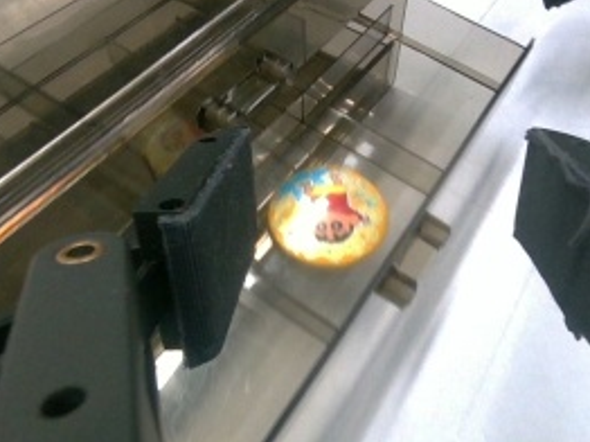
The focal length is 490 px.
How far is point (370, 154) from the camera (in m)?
0.24
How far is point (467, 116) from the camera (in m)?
0.27
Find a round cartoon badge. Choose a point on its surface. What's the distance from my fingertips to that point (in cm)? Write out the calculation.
Where the fingertips would meet: pixel (377, 188), depth ≈ 10.8 cm
Round cartoon badge: pixel (327, 206), depth ≈ 18.0 cm
Ahead = object depth - fingertip depth = 18.0 - 10.8 = 7.2 cm
Right of the fingertips ≈ -1.5 cm
Down from the fingertips ≈ 0.3 cm
Total distance = sqrt(ahead^2 + right^2 + down^2) = sqrt(7.2^2 + (-1.5)^2 + 0.3^2) = 7.4 cm
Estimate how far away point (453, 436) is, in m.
0.18
